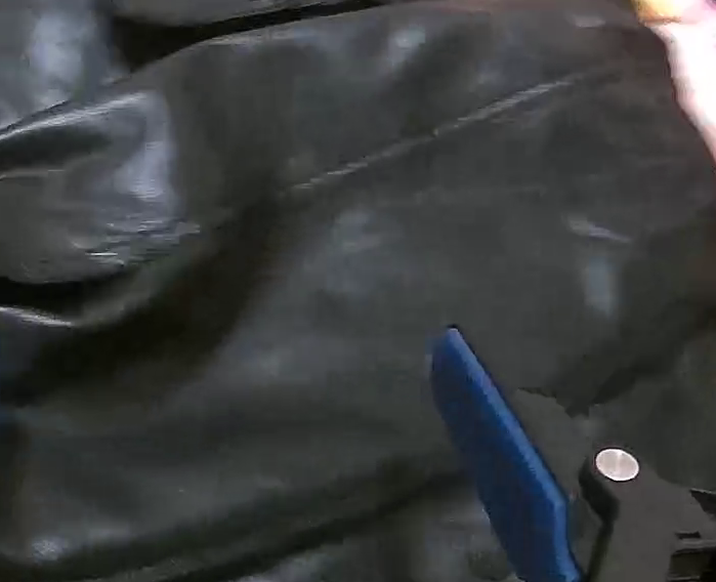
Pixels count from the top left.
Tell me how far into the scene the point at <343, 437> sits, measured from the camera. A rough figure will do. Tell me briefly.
Around 0.16 meters.
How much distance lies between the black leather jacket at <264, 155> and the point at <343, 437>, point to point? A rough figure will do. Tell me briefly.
Around 0.08 meters.
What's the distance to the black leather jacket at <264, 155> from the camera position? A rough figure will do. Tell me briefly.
The black leather jacket at <264, 155> sits about 0.18 meters away.
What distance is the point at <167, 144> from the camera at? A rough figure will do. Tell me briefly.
Roughly 0.16 meters.
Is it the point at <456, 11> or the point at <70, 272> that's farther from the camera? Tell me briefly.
That's the point at <456, 11>.
